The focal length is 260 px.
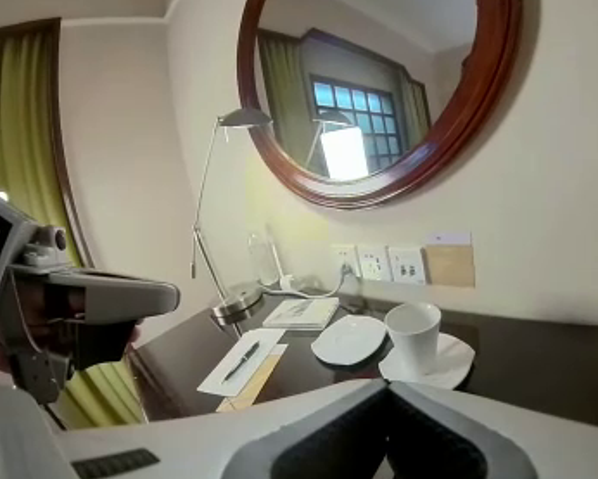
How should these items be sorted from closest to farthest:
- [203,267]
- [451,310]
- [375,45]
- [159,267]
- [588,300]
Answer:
1. [588,300]
2. [375,45]
3. [451,310]
4. [159,267]
5. [203,267]

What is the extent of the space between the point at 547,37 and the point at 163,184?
156.4cm

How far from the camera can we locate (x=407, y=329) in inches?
14.42

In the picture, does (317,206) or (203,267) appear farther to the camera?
(203,267)

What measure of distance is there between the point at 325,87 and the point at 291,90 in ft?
0.42

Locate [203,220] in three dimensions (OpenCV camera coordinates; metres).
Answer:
(-0.533, -0.104, 1.494)

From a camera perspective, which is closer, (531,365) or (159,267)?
(531,365)

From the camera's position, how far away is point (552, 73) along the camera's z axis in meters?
0.22

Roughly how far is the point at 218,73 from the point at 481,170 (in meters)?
1.00

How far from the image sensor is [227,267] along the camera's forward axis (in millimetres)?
1413

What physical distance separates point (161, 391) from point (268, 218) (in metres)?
0.60

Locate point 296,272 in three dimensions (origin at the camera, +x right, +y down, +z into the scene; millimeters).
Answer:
(-11, 112, 908)

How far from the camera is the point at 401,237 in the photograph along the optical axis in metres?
0.53

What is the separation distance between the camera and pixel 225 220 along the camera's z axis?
1238 millimetres

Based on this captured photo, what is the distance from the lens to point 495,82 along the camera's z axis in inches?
11.01

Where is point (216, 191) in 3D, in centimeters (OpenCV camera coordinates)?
(-37.5, -21.5, 121.6)

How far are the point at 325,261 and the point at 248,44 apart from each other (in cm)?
70.7

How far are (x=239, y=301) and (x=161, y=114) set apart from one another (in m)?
1.12

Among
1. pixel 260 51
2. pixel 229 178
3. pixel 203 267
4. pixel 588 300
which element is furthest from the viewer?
pixel 203 267

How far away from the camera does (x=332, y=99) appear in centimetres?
55.1

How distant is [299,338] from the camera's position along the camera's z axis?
0.58 m

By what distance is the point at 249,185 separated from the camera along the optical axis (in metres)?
0.97
